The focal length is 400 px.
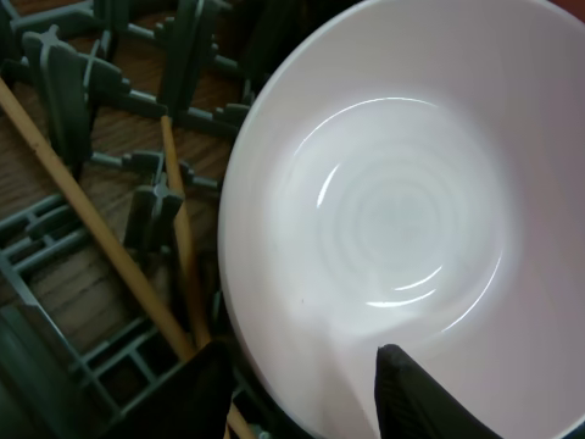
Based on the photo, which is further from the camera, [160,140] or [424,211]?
[160,140]

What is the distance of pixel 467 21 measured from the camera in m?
0.097

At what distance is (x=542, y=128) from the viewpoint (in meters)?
0.113

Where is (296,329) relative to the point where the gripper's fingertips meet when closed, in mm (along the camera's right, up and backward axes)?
(-1, 4, -13)

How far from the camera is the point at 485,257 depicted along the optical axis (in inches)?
5.14

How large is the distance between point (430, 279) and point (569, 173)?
0.052m

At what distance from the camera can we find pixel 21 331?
0.390 feet

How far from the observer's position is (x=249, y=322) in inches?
3.55

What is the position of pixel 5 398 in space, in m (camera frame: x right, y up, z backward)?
(-0.060, -0.037, -0.084)

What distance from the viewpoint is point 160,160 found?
173mm

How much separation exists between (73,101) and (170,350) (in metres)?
0.107

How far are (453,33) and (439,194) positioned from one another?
1.86 inches

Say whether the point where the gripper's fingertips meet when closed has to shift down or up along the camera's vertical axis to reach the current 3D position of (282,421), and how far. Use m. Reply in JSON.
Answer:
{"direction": "down", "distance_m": 0.060}

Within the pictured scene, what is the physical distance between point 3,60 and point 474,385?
8.71 inches

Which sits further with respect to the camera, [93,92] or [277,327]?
[93,92]

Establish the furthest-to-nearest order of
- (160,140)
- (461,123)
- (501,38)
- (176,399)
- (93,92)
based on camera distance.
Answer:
(160,140), (93,92), (461,123), (501,38), (176,399)

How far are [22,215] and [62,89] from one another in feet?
0.218

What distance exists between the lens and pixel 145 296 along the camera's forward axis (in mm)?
139

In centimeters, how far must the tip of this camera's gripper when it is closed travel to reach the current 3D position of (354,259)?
3.7

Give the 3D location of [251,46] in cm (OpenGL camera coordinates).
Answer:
(-2.1, 9.0, -20.7)

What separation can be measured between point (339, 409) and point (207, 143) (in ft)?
0.528

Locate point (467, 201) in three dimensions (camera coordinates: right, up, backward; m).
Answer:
(0.057, 0.006, -0.126)

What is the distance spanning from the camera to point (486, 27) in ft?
0.321

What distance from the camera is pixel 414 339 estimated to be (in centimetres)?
12.5

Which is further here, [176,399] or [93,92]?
[93,92]

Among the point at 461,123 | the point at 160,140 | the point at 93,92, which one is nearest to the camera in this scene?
the point at 461,123

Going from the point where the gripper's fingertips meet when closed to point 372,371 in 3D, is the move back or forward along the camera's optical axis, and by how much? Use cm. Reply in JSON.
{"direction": "forward", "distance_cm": 2.3}
